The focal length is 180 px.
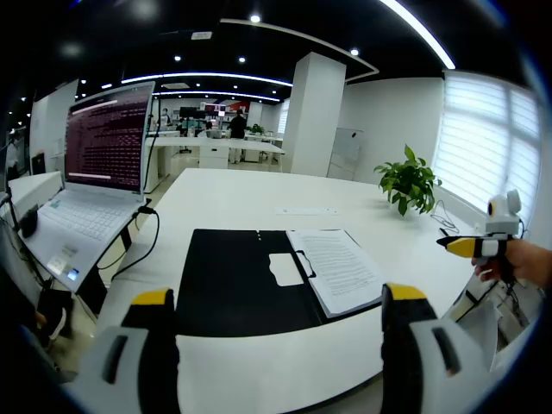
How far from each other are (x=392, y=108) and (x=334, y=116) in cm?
110.9

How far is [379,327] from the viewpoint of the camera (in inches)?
10.14

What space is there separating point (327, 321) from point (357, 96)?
4232 millimetres

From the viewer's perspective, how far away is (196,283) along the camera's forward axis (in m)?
0.312

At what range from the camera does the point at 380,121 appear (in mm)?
2645

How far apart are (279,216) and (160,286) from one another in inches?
17.66

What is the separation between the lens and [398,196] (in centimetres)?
80.1

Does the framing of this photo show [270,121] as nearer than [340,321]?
No

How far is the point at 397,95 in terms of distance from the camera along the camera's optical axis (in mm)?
2202

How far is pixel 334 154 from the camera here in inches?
148.23

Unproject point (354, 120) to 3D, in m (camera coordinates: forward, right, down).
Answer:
(3.313, 1.615, -1.844)

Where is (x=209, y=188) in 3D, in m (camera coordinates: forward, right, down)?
(0.777, -0.312, -0.083)

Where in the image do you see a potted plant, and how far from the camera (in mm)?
(407,181), 773 mm

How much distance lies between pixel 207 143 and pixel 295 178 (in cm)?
172.4

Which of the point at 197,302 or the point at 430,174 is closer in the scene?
the point at 197,302

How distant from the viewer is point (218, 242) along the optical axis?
1.462ft

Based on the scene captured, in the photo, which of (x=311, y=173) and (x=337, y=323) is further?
(x=311, y=173)

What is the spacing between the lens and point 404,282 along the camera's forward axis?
0.378 meters

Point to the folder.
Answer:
[234,285]
